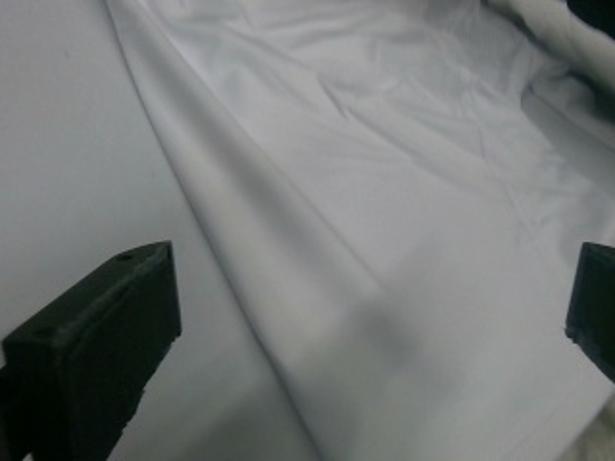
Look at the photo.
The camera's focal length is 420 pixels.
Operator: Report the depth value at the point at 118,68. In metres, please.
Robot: about 0.173 m
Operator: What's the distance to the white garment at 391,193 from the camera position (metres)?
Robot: about 0.178 m
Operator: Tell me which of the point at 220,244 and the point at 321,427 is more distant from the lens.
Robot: the point at 220,244
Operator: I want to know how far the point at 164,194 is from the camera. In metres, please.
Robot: about 0.150 m
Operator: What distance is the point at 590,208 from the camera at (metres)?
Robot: about 0.207 m
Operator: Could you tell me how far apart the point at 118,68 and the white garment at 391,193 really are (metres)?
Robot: about 0.123 m
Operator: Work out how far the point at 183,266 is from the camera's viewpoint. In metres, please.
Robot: about 0.138 m
